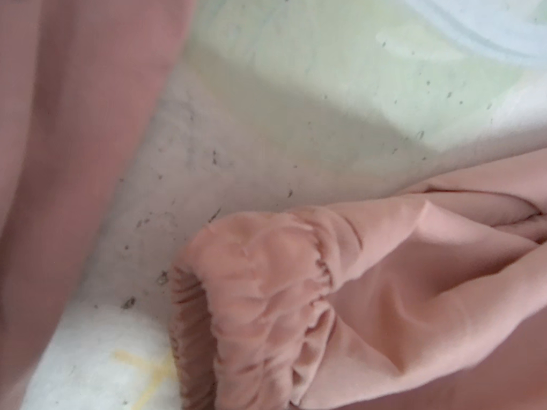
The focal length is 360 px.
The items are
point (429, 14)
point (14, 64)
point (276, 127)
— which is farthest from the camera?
point (429, 14)

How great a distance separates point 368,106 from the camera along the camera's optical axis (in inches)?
4.85

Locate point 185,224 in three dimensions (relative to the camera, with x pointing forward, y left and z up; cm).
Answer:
(10.0, 2.5, -0.5)

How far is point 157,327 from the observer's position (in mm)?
103

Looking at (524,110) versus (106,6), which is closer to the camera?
(106,6)

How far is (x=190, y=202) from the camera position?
0.323ft

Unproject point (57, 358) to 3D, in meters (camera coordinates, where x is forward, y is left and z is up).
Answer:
(0.091, 0.056, -0.037)

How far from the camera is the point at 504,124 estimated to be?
167mm

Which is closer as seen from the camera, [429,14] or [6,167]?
[6,167]

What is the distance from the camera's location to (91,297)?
0.091 meters

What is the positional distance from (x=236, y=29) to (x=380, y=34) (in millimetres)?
51

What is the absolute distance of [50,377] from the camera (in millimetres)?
91

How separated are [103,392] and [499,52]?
18.4 cm

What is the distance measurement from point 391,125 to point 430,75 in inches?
0.91

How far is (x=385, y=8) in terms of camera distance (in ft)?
0.382

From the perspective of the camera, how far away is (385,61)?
0.400 ft

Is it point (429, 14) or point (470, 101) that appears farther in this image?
point (470, 101)

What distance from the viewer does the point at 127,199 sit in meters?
0.089

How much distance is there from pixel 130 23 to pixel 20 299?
0.060 meters

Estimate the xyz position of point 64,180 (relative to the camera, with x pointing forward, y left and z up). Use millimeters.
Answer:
(74, 44, 5)

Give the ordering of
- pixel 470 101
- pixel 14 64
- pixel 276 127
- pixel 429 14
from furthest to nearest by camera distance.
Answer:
1. pixel 470 101
2. pixel 429 14
3. pixel 276 127
4. pixel 14 64

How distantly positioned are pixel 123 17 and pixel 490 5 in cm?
13.6

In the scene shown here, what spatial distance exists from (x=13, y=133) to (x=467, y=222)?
0.472ft
